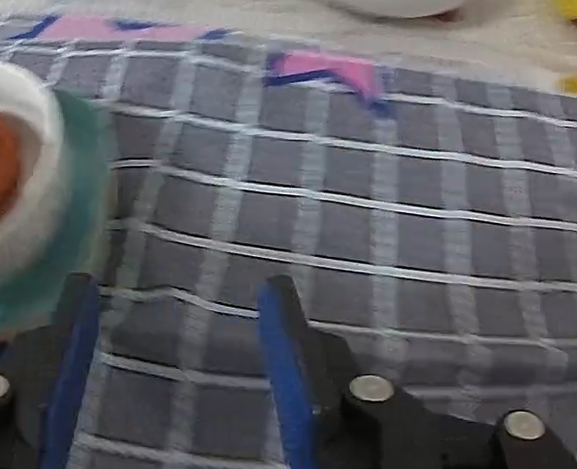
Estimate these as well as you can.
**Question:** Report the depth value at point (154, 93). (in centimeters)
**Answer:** About 30.0 cm.

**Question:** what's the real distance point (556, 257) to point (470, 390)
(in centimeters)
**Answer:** About 10.1 cm.

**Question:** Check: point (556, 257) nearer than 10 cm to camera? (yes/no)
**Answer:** No.

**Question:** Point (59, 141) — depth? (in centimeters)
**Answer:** About 19.9 cm.

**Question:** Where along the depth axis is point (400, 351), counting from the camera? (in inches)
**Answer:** About 9.0 in.

